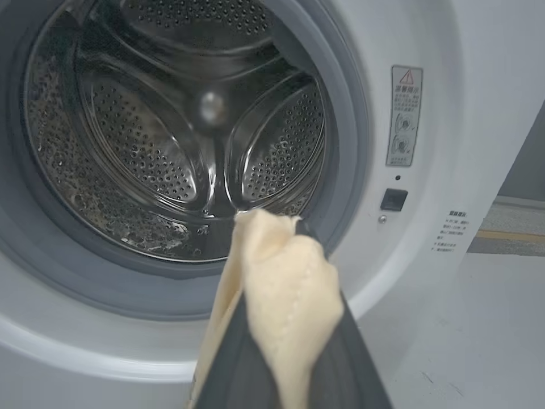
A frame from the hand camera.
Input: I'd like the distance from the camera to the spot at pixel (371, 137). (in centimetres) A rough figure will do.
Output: Along the camera's viewing axis, the spot at pixel (371, 137) is 23 cm out.
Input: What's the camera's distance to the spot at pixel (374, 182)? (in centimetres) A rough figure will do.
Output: The spot at pixel (374, 182) lies at roughly 25 cm from the camera.
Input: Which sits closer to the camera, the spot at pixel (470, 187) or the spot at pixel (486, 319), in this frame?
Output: When the spot at pixel (470, 187) and the spot at pixel (486, 319) are compared by distance to the camera, the closer is the spot at pixel (470, 187).
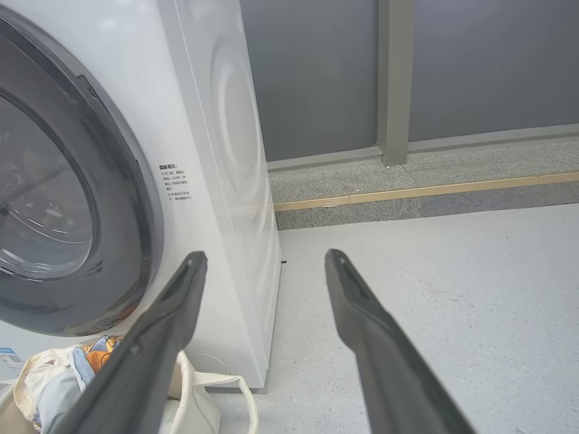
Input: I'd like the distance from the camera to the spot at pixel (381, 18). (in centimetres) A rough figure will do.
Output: Along the camera's viewing axis, the spot at pixel (381, 18) is 104 cm out.
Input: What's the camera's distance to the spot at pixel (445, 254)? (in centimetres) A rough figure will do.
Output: The spot at pixel (445, 254) lies at roughly 92 cm from the camera.
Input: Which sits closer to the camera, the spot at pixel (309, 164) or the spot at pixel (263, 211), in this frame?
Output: When the spot at pixel (309, 164) and the spot at pixel (263, 211) are compared by distance to the camera, the closer is the spot at pixel (263, 211).
